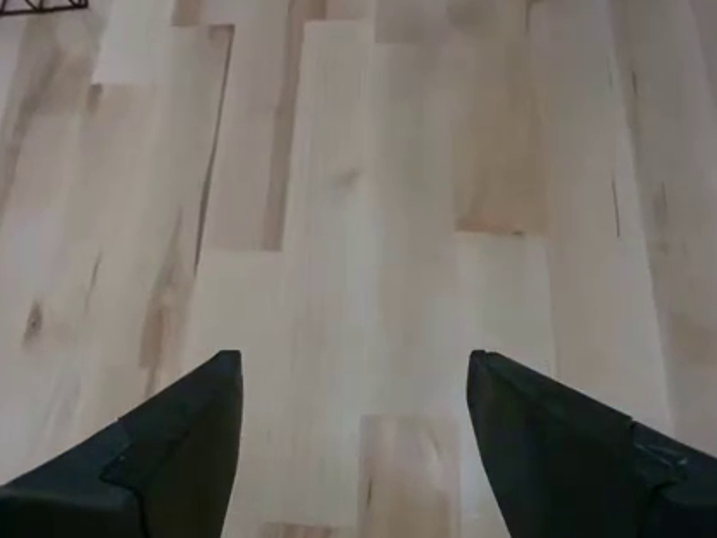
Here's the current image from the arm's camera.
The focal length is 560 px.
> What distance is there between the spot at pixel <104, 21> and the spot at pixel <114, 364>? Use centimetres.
23.1 cm
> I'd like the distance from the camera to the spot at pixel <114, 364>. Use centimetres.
26.6 cm
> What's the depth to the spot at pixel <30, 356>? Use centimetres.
26.8 cm
